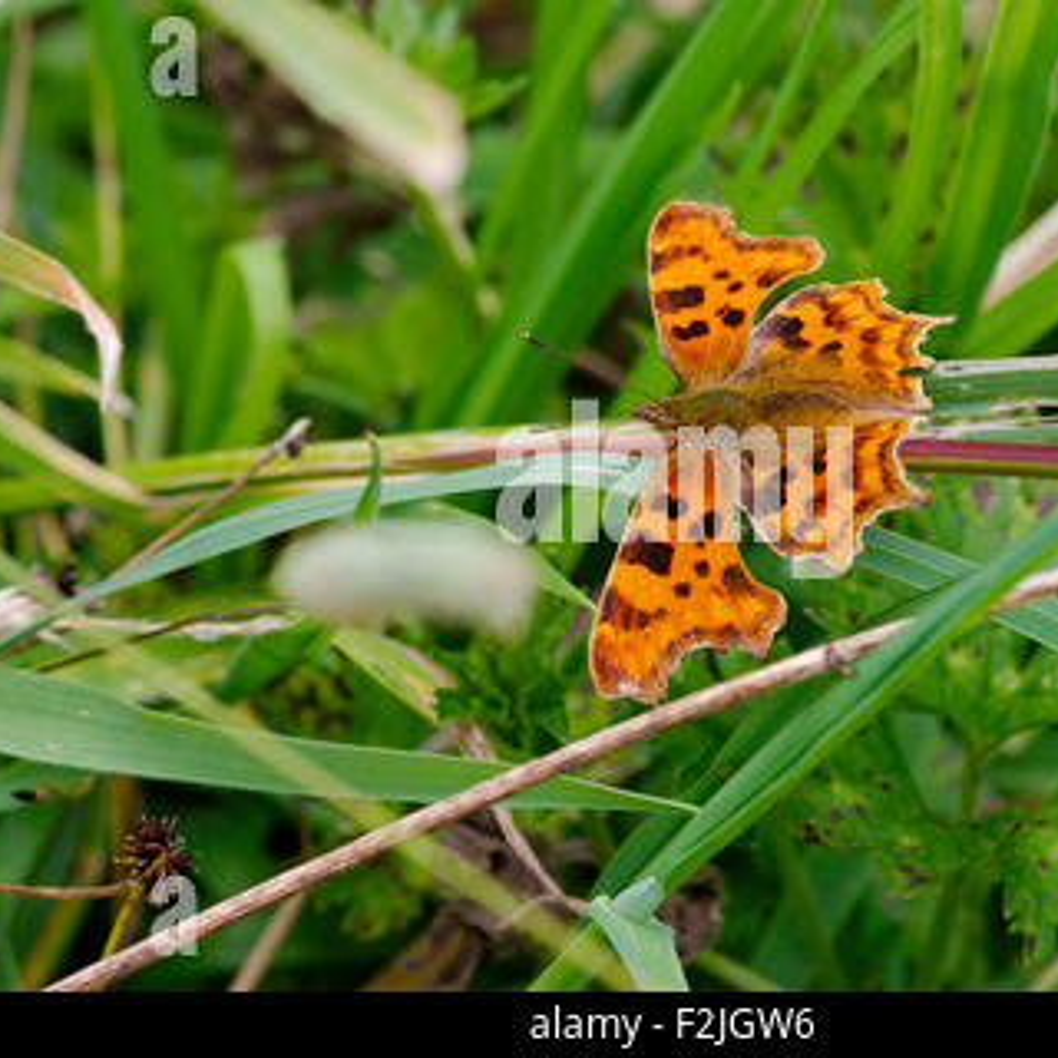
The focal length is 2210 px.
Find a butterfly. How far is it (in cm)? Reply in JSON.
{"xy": [755, 441], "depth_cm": 20.8}
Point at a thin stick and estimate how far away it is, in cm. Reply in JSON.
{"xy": [603, 748], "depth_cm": 19.0}
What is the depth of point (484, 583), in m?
0.193
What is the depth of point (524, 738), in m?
0.214
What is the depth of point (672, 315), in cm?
21.4
